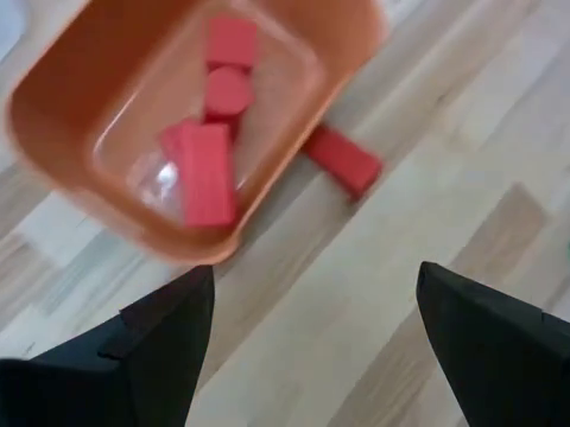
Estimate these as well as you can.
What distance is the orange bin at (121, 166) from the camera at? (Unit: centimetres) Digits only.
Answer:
27.8
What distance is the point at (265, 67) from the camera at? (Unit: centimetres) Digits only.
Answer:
30.3
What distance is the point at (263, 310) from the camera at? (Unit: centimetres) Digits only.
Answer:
29.3
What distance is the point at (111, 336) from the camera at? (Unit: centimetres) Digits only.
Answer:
6.5
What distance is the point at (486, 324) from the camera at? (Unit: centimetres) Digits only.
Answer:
7.6
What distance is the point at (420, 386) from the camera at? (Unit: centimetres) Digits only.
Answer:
31.0
